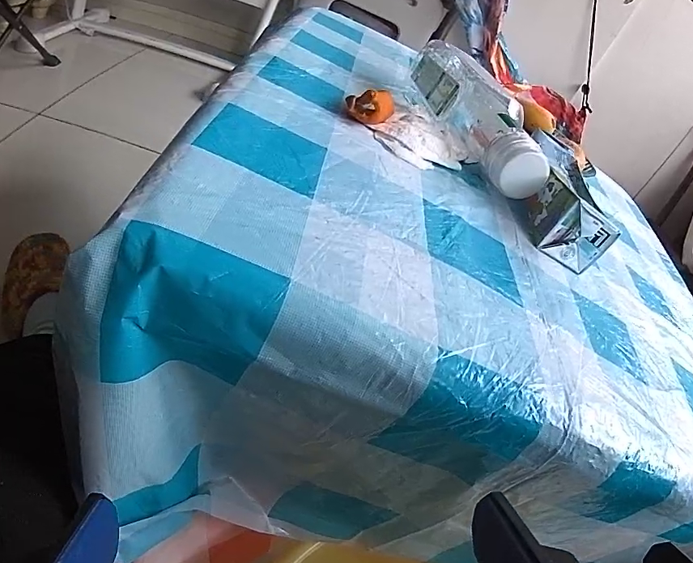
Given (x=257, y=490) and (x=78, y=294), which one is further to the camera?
(x=257, y=490)

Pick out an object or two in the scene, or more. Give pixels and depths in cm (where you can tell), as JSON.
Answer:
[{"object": "tipped clear bottle", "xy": [465, 90]}, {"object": "orange peel", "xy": [368, 105], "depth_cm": 28.4}, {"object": "checked table", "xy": [376, 325], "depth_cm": 16.1}, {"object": "tissue", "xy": [425, 138], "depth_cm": 30.2}, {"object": "milk carton", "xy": [567, 219], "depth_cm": 28.1}]

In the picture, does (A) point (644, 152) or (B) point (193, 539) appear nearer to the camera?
(B) point (193, 539)

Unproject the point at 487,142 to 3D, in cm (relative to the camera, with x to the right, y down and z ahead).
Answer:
(9.1, -9.0, 30.4)

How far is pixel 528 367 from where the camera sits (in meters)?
0.189

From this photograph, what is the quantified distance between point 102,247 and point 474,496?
18.1cm

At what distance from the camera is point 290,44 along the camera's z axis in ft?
1.172

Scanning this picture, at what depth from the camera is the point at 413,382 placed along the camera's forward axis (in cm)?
16.2

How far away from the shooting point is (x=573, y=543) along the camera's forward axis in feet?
0.805

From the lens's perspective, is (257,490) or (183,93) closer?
(257,490)

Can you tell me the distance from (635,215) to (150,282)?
597mm

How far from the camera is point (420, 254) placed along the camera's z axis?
211 mm

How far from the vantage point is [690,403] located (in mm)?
268

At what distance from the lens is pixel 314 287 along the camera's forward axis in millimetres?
160

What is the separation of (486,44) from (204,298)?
4.174ft

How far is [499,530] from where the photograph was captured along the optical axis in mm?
95

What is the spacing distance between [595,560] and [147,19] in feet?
5.625

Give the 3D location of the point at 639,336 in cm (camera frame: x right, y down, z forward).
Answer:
(19.9, 2.8, 29.4)
